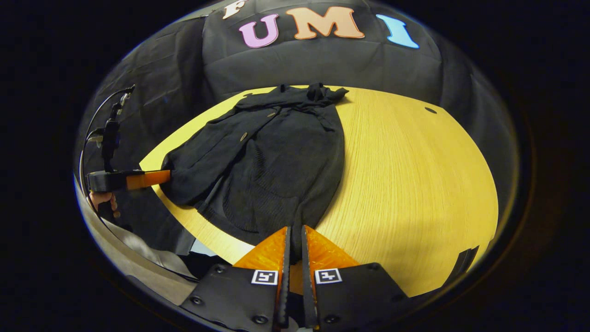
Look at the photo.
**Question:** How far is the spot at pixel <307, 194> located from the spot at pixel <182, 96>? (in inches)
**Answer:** 52.9 inches.

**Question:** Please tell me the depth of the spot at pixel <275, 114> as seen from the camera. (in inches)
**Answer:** 13.7 inches.

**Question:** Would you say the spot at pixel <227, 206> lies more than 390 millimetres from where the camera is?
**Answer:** No.

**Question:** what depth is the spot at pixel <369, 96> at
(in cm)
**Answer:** 46.3 centimetres.

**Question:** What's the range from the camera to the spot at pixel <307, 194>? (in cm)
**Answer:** 19.1 centimetres.

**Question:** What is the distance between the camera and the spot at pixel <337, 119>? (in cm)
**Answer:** 31.4 centimetres.

